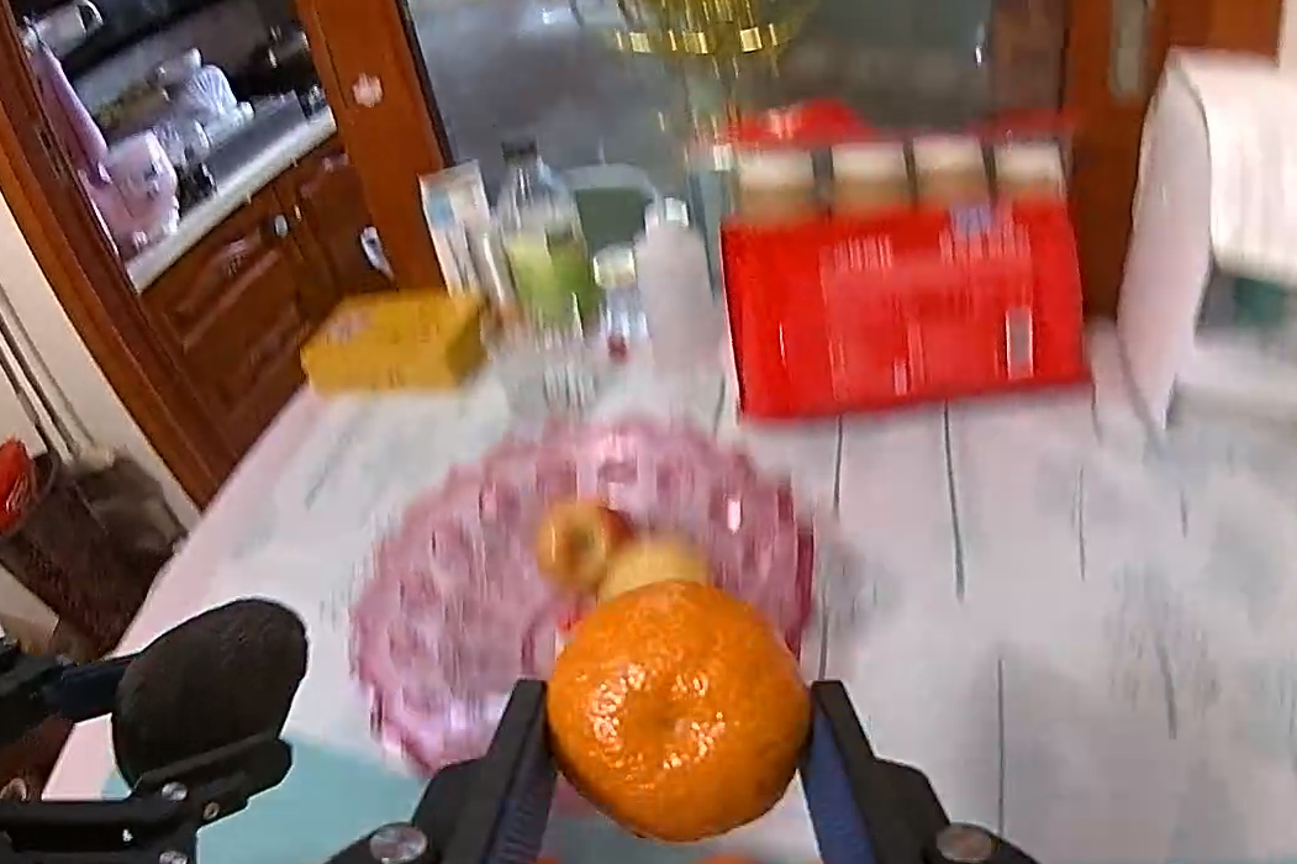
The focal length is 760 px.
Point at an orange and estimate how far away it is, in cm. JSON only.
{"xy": [678, 702], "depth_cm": 10.9}
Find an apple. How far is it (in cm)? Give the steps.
Position in the image: (575, 541)
Endpoints: (553, 581), (600, 504)
Apparent size = sqrt((600 - 553)**2 + (581 - 504)**2) = 90 px
Actual size ~ 5.6 cm
Depth = focal length * actual size / apparent size = 760 * 5.6 / 90 = 47.3 cm
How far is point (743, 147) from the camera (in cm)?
49.6
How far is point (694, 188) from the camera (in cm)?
70.0
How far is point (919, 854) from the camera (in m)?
0.078
